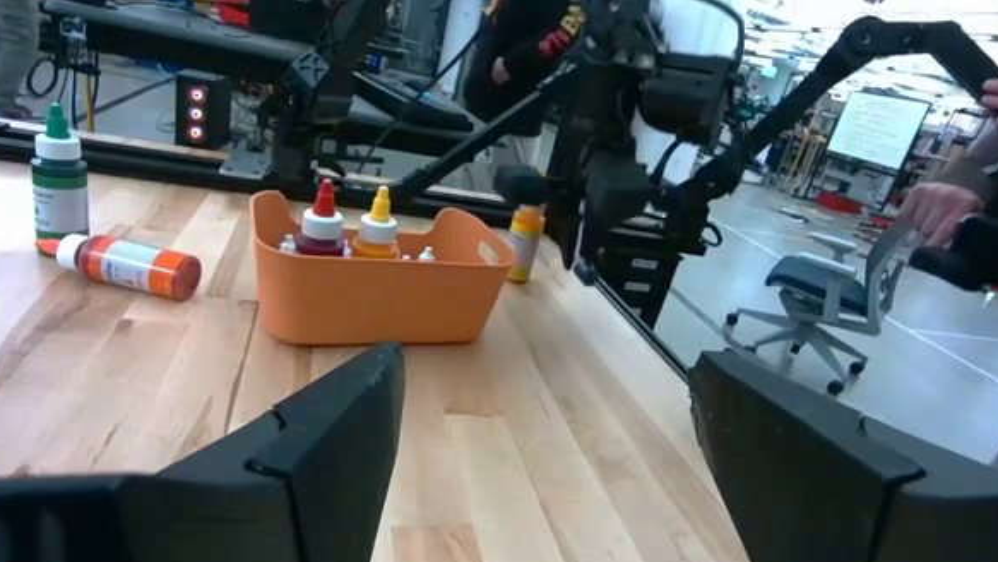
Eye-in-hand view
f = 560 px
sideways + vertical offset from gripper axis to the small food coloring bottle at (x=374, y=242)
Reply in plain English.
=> To center the small food coloring bottle at (x=374, y=242) on the tool axis, the gripper moves 4.5 inches left and 2.9 inches down.
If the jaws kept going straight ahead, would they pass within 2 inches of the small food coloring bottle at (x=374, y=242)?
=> no
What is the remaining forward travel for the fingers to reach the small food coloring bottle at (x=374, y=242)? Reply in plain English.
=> The forward offset of the small food coloring bottle at (x=374, y=242) from the gripper's fingertips along the gripper's axis is 12.9 inches.
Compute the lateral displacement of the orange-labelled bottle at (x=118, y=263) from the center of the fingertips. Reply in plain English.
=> Laterally, the orange-labelled bottle at (x=118, y=263) lies away from the gripper tips by 12.2 inches left.
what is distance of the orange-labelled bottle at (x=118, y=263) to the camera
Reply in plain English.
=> The orange-labelled bottle at (x=118, y=263) is at a depth of 16.8 inches.
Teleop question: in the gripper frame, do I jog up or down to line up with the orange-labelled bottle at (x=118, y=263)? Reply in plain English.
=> For pointing at the orange-labelled bottle at (x=118, y=263), the required vertical shift in the gripper's frame is down.
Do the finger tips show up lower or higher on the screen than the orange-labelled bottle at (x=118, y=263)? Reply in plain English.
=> In the shot, the finger tips appear lower than the orange-labelled bottle at (x=118, y=263).
